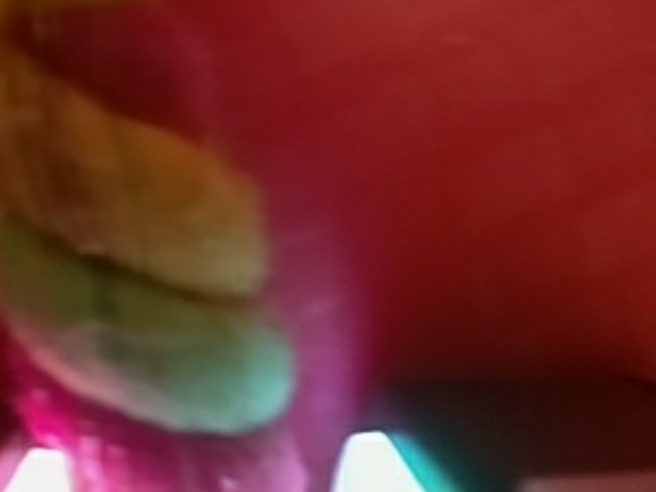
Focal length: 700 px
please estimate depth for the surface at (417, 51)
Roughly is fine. 0.05 metres
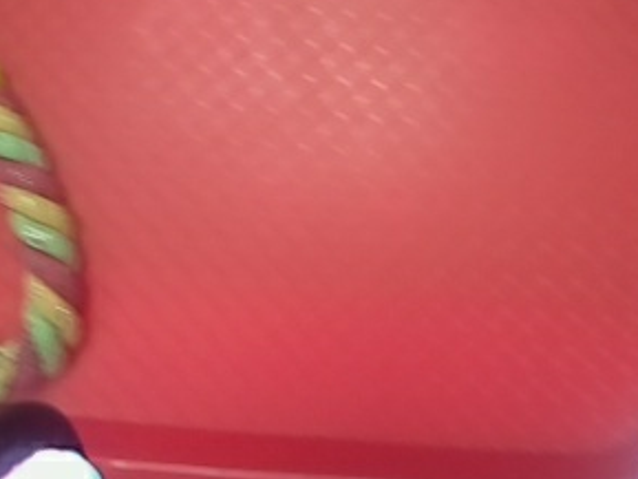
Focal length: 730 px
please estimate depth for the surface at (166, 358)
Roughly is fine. 0.26 metres
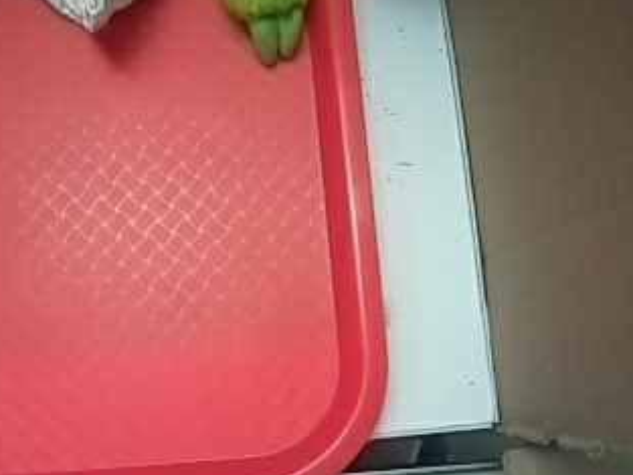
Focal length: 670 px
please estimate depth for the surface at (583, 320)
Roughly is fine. 0.22 metres
